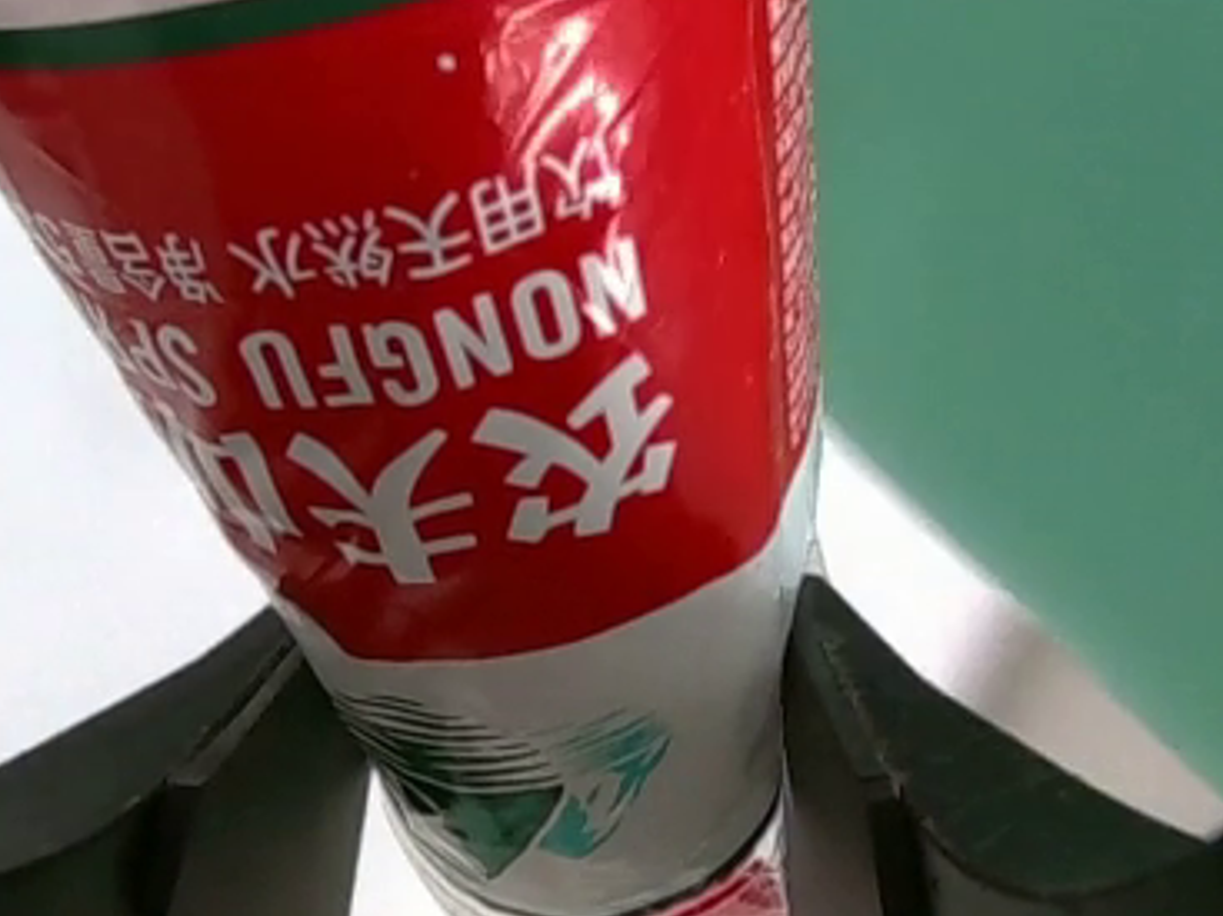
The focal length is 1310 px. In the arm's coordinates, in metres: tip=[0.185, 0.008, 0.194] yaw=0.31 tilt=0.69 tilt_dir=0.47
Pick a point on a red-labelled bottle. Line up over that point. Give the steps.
Red-labelled bottle: at (448, 231)
Spot straight below the gripper: (15, 26)
Error right in the picture ≈ -0.025 m (measured in the arm's xy plane; from this camera angle, the point appears right of the landing spot)
Error up in the picture ≈ 0.073 m (measured in the arm's xy plane; from this camera angle, the point appears below the landing spot)
Picture right, in the arm's axes = (cos(yaw), sin(yaw)) = (cos(0.31), sin(0.31)) = (0.952, 0.305)
Picture up, in the arm's axes = (-sin(yaw), cos(yaw)) = (-0.305, 0.952)
Move = error right × picture right + error up × picture up = -0.025 × (0.952, 0.305) + 0.073 × (-0.305, 0.952) = (-0.046, 0.062) m
New position = tip + move = (0.185, 0.008) + (-0.046, 0.062) = (0.139, 0.070) m
Length of the move = √((-0.046)² + 0.062²) = 0.077 m
Lined up to begin with (within 0.02 m)? 0.077 ≥ 0.02, so no
